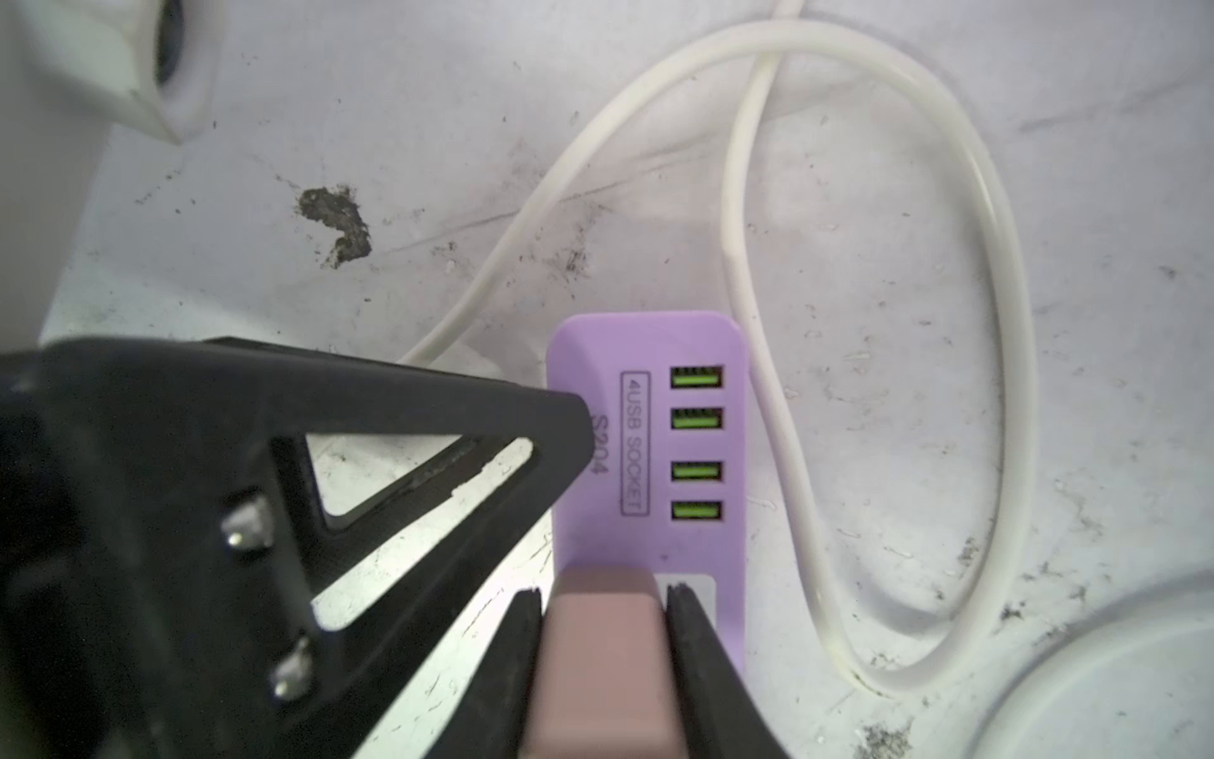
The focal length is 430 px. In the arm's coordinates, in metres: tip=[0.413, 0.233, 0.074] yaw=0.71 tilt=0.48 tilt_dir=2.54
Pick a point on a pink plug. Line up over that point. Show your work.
Pink plug: pixel (601, 663)
Spot straight below the gripper: (594, 611)
Offset right in the picture: about 0.005 m
Offset up in the picture: about 0.005 m, after correcting for the viewing angle (in raw pixels, the point is below the landing spot)
Picture right, in the arm's axes = (cos(yaw), sin(yaw)) = (cos(0.71), sin(0.71)) = (0.758, 0.652)
Picture up, in the arm's axes = (-sin(yaw), cos(yaw)) = (-0.652, 0.758)
Move = offset right * picture right + offset up * picture up = 0.005 * (0.758, 0.652) + 0.005 * (-0.652, 0.758) = (0.001, 0.007) m
Goal = tip + move = (0.413, 0.233) + (0.001, 0.007) = (0.414, 0.240) m
Length of the move = sqrt(0.001^2 + 0.007^2) = 0.007 m
Lined up already (within 0.02 m)? 0.007 < 0.02, so yes
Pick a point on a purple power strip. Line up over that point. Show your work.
Purple power strip: pixel (592, 519)
Spot straight below the gripper: (594, 611)
Offset right in the picture: about -0.002 m
Offset up in the picture: about 0.016 m
Picture right, in the arm's axes = (cos(yaw), sin(yaw)) = (cos(0.71), sin(0.71)) = (0.758, 0.652)
Picture up, in the arm's axes = (-sin(yaw), cos(yaw)) = (-0.652, 0.758)
Move = offset right * picture right + offset up * picture up = -0.002 * (0.758, 0.652) + 0.016 * (-0.652, 0.758) = (-0.012, 0.011) m
Goal = tip + move = (0.413, 0.233) + (-0.012, 0.011) = (0.401, 0.244) m
Length of the move = sqrt((-0.012)^2 + 0.011^2) = 0.016 m
Lined up already (within 0.02 m)? 0.016 < 0.02, so yes
